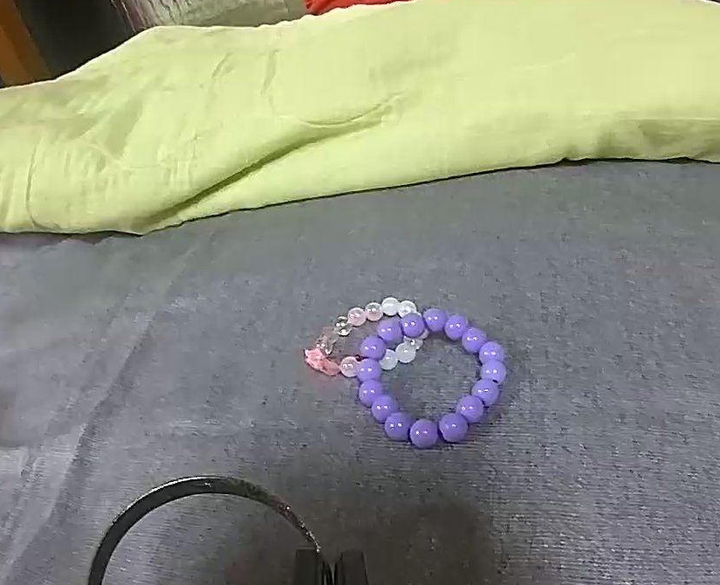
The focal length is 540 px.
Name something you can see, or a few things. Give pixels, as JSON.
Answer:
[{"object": "purple bracelet", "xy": [435, 378]}, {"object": "thin dark bangle", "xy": [139, 535]}]

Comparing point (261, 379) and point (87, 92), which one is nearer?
point (261, 379)

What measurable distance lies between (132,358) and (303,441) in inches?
5.09

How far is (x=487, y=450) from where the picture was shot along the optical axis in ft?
0.551

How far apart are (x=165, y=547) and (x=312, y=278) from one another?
15.4 centimetres

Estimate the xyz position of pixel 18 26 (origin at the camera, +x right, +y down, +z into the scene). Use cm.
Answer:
(-57.4, -52.2, 73.8)

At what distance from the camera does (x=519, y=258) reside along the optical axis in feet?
0.820

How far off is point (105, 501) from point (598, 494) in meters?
0.187

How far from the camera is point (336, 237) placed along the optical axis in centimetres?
30.6

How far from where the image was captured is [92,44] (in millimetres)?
889

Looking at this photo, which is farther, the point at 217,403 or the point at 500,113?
the point at 500,113

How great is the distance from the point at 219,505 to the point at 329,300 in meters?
0.114

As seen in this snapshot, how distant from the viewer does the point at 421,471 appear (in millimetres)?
167

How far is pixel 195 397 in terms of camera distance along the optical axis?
0.744 feet

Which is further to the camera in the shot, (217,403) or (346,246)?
(346,246)

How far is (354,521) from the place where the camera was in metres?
0.157

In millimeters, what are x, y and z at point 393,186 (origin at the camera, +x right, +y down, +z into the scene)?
(22, -69, 345)

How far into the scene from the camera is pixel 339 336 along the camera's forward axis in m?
0.234
